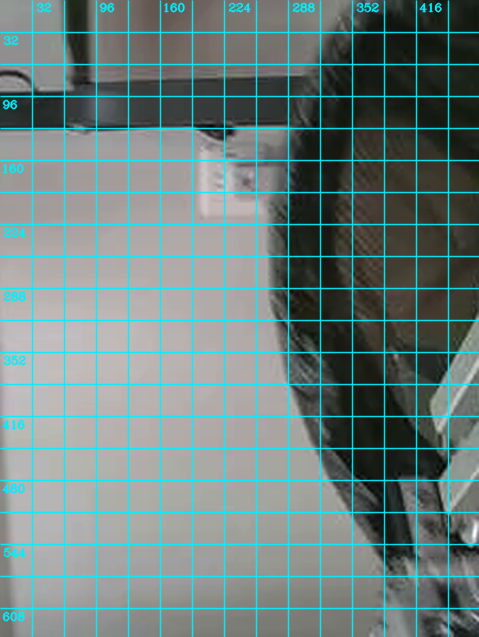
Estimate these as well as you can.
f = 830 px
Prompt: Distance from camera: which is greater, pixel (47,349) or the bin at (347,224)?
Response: pixel (47,349)

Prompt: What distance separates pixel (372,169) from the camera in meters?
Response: 0.293

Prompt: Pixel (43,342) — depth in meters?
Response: 1.041

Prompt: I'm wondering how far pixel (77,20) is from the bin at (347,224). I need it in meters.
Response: 0.468

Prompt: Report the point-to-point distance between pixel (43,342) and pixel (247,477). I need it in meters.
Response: 0.324

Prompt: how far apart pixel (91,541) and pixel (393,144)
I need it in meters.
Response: 0.927

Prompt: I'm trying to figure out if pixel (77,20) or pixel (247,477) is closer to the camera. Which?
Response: pixel (77,20)

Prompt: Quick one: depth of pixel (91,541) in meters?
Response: 1.112

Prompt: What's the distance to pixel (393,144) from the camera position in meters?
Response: 0.287

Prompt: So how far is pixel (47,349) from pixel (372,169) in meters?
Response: 0.809

